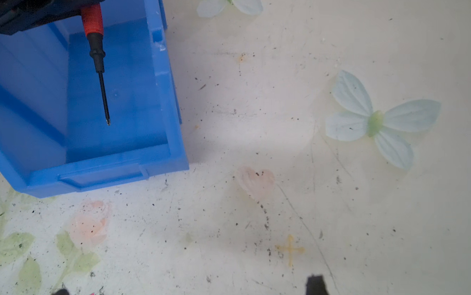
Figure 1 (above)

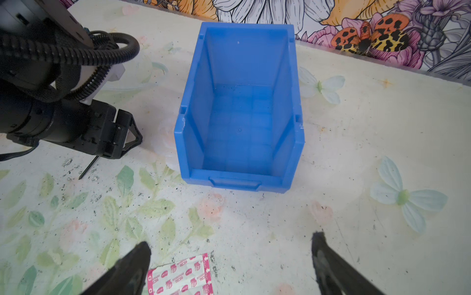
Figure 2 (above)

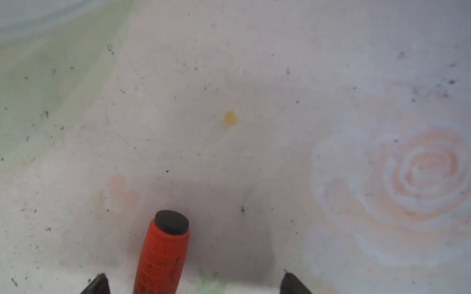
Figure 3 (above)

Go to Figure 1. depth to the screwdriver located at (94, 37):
7.8 inches
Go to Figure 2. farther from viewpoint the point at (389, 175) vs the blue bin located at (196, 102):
the point at (389, 175)
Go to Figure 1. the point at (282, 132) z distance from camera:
10.8 inches
